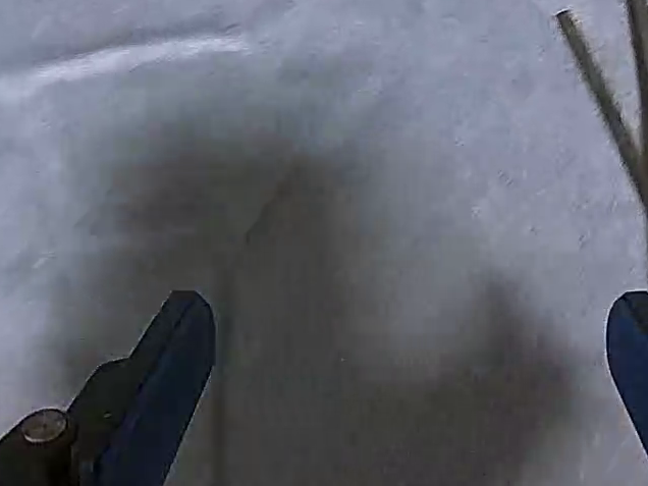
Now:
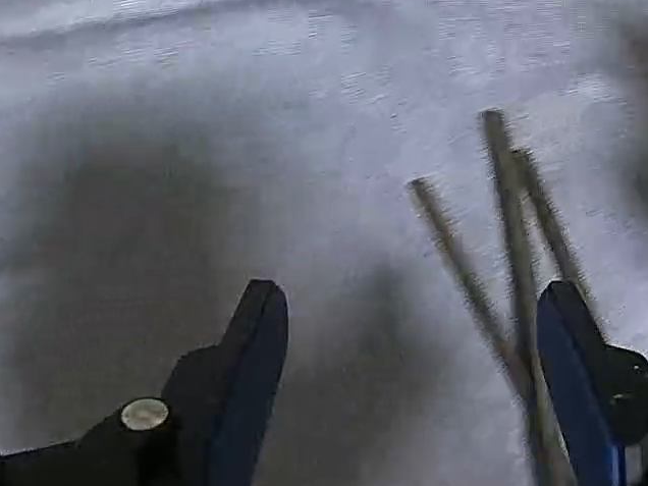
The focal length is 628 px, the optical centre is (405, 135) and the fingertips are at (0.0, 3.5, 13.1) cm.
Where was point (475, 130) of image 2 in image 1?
out of view
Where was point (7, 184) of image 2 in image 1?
out of view
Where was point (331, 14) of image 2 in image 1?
out of view
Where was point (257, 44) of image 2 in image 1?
out of view
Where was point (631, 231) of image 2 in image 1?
out of view
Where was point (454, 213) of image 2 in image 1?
[595, 43]
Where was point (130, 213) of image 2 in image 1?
[305, 1]
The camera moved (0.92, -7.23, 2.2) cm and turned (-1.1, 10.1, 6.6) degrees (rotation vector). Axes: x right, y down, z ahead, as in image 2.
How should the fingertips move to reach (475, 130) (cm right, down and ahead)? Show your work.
In image 1: out of view, so can't triangulate
Depth by eye ≈ 23.4 cm
Right of the camera = (x - centre x) × depth / focal length = (475 - 405) × 23.4 / 628 = 2.6 cm
Down from the camera = (y - centre y) × depth / focal length = (130 - 135) × 23.4 / 628 = -0.2 cm
From the fingertips = (right, down, depth) - fingertips = (2.6, -0.2, 23.4) - (0.0, 3.5, 13.1) = (2.6, -3.7, 10.3) cm
Between the fingers? no
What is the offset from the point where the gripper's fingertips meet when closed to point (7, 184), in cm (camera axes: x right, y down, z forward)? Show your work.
In image 1: out of view, so can't triangulate
Depth by eye ≈ 18.8 cm
Right of the camera ≈ -14.0 cm
Down from the camera ≈ 1.7 cm
From the fingertips = (right, down, depth) - fingertips = (-14.0, 1.7, 18.8) - (0.0, 3.5, 13.1) = (-14.0, -1.8, 5.7) cm
Between the fingers? no
